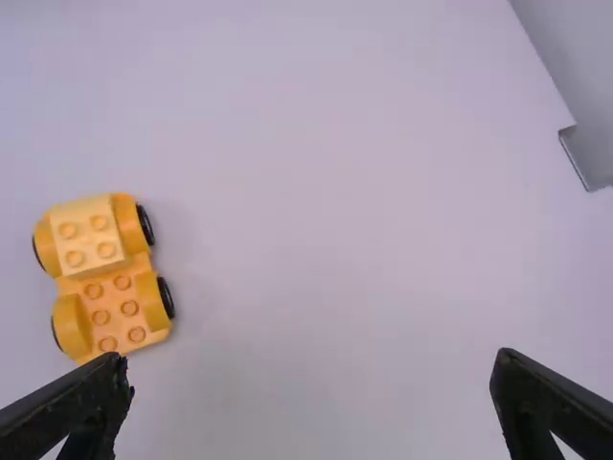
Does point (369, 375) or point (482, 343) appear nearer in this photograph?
point (369, 375)

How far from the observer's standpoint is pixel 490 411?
0.265 m

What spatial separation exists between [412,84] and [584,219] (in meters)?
0.194

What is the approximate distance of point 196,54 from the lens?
287 mm

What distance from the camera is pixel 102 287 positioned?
21.4 cm

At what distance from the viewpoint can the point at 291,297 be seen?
0.255 meters

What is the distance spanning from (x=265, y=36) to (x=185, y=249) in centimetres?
18.6

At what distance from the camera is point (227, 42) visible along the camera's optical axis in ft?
0.969

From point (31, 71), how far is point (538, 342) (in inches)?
16.51

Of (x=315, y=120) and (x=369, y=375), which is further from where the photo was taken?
(x=315, y=120)

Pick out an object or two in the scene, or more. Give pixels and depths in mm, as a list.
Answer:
- studs (99, 221): 205 mm

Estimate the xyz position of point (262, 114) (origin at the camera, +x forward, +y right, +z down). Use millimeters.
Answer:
(286, -34, -91)

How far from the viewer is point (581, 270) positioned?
0.314 meters

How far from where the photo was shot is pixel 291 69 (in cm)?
30.2

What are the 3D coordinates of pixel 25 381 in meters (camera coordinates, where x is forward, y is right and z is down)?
(0.211, -0.160, 0.084)

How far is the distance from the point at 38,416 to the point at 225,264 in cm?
18.7

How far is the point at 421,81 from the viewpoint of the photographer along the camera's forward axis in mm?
328

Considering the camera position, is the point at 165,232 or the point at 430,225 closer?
the point at 165,232
